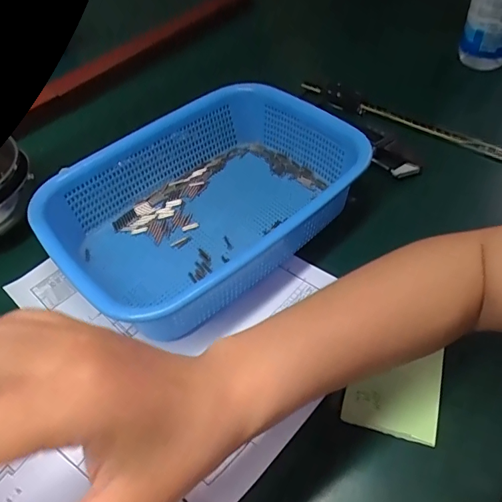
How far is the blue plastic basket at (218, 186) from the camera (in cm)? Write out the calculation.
Edges: (82, 295), (329, 114)
Actual size ≈ 29.4 cm
Apparent size = √((329 − 82)² + (295 − 114)²) = 306 px
Focal length ≈ 450 px
Depth = focal length × actual size / apparent size = 450 × 29.4 / 306 = 43.2 cm
